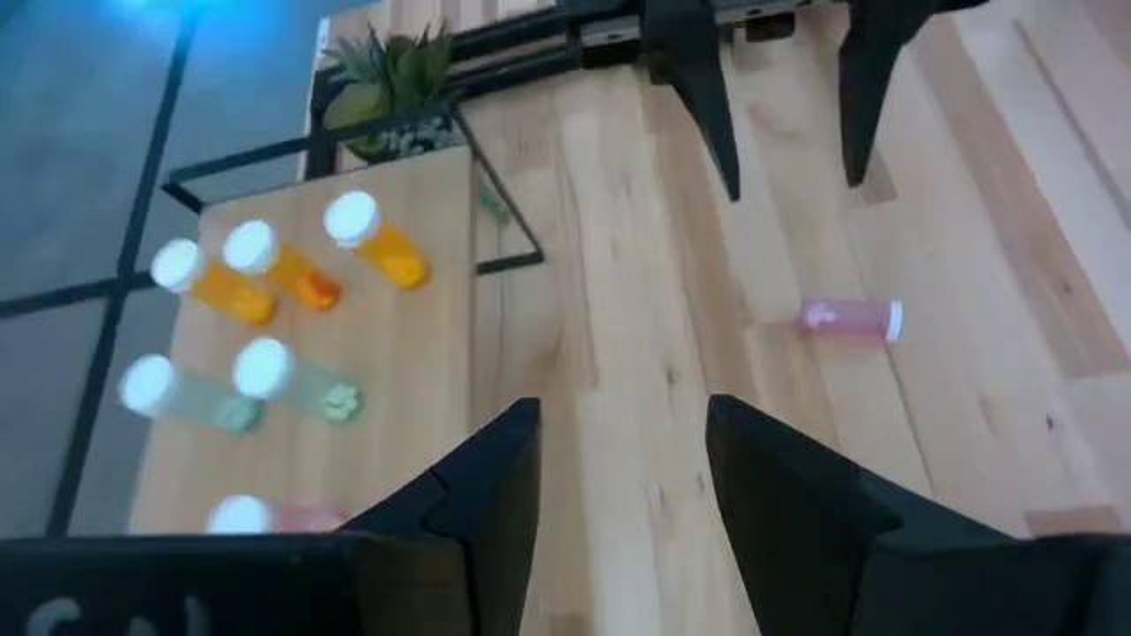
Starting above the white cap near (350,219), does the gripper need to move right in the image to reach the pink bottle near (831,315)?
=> yes
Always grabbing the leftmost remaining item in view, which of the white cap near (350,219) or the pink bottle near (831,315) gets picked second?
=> the pink bottle
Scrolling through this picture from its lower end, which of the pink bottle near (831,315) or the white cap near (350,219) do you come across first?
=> the pink bottle
